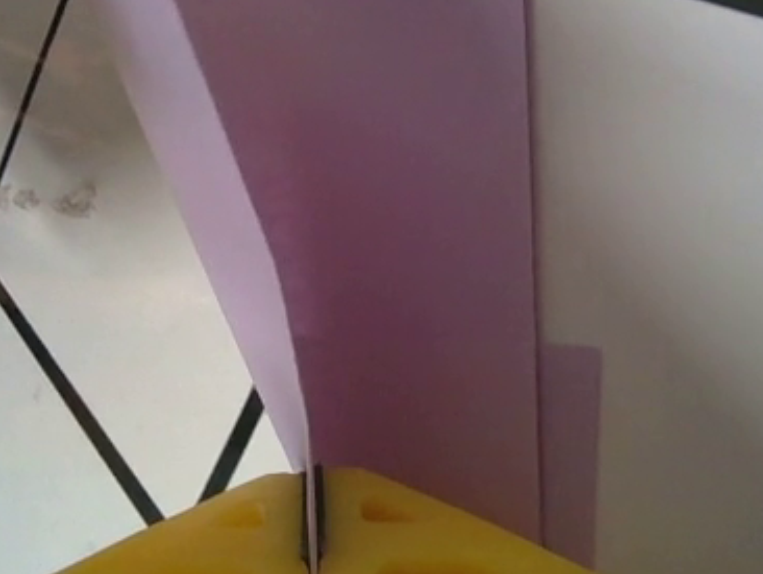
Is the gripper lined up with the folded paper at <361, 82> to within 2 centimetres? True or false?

False

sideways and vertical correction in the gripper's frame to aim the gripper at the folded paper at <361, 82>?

Right: 6 millimetres, up: 40 millimetres

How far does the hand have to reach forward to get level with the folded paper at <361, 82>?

36 millimetres

